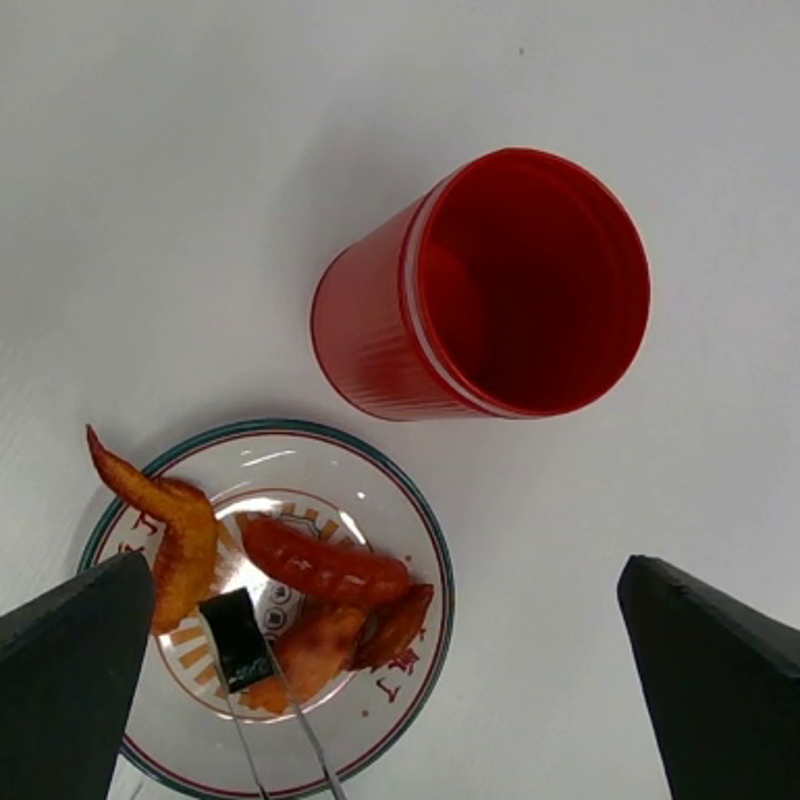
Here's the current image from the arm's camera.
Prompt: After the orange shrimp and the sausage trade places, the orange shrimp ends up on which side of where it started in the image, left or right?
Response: right

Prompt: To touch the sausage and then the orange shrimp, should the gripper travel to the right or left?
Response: left

